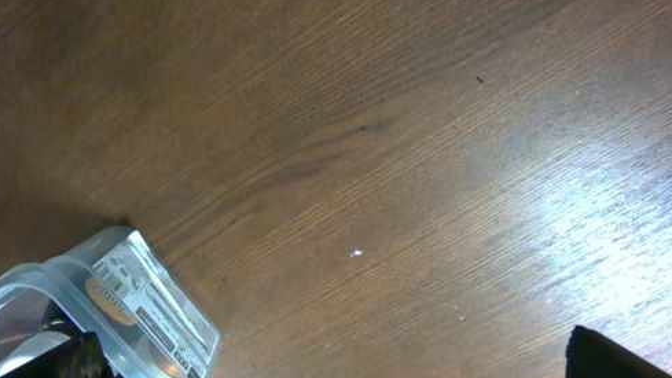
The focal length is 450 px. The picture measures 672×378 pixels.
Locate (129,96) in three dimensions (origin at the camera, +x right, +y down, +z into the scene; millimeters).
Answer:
(-127, -57, 269)

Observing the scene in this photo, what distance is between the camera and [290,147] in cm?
27.8

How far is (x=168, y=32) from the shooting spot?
10.22 inches

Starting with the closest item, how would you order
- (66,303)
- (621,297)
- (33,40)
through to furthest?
(66,303) → (33,40) → (621,297)

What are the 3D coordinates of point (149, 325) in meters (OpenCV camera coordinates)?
(-0.102, 0.075, 0.238)

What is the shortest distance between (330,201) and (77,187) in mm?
165

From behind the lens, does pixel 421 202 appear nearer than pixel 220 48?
No

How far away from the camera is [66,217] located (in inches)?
11.37

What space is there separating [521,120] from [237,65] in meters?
0.17

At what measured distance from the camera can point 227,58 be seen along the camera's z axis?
0.865 feet

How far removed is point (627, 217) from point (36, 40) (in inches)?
15.08

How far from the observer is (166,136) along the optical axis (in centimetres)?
27.5

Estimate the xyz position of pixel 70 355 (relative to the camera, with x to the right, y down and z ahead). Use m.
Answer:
(-0.047, 0.030, 0.077)

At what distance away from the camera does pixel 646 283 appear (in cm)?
30.2

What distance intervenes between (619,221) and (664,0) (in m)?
0.13

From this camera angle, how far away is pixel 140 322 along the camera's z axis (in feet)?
0.76

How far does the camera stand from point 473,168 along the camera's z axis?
0.924ft

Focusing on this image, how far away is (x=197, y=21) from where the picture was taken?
0.26 m

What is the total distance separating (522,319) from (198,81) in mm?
265

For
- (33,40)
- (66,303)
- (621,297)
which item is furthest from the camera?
(621,297)

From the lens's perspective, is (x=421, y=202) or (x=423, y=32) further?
(x=421, y=202)

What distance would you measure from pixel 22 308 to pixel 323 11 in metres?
0.23
